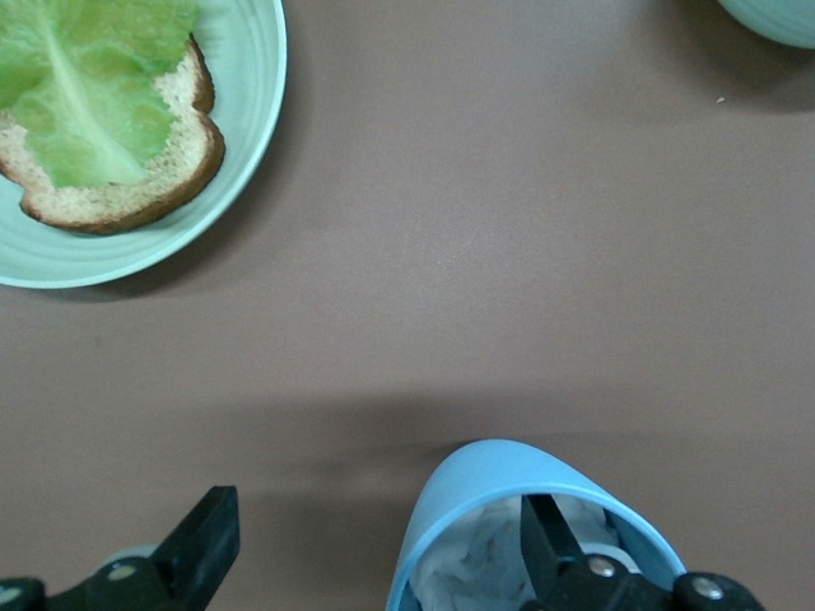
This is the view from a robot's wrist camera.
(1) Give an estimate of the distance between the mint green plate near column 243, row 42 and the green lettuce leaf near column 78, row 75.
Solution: 7.0 centimetres
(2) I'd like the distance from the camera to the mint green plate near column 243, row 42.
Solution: 22.5 centimetres
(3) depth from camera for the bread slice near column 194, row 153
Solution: 21.4 centimetres
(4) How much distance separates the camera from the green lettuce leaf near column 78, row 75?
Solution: 19.5 centimetres
